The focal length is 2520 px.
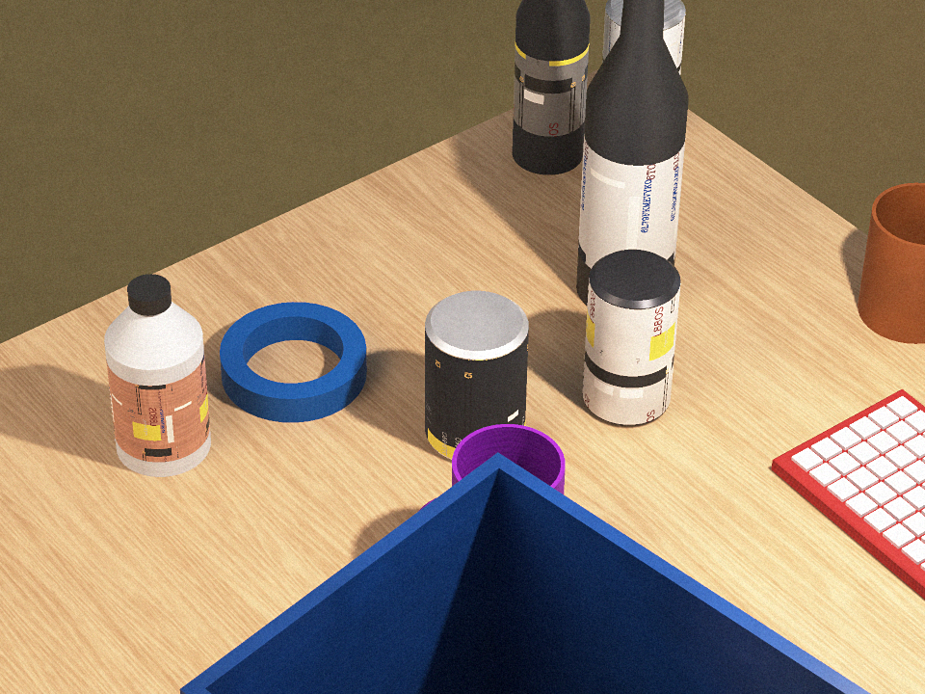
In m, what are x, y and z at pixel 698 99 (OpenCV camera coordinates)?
(0.313, -0.329, 3.346)

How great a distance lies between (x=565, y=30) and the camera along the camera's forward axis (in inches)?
78.98

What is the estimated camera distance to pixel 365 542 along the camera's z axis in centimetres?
177.7

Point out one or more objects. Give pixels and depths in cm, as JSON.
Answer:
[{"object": "bottle", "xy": [157, 382], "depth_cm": 176.3}]

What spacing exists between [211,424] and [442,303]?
0.668 feet

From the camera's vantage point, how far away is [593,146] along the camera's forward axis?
6.143 ft

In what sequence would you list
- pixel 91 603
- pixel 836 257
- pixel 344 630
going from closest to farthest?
pixel 344 630, pixel 91 603, pixel 836 257

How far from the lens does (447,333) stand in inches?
70.02

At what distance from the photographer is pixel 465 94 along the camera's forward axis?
3.35m

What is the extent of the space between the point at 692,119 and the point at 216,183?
1.16m

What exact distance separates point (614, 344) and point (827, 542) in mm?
207

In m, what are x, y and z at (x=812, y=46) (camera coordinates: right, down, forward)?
(0.479, -0.411, 3.441)

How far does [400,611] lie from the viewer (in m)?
1.51

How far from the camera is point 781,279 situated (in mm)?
2000

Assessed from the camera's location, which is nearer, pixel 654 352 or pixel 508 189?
pixel 654 352

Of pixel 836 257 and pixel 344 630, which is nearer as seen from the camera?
pixel 344 630

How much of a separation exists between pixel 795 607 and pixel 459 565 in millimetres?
306

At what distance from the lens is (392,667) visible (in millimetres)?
1536
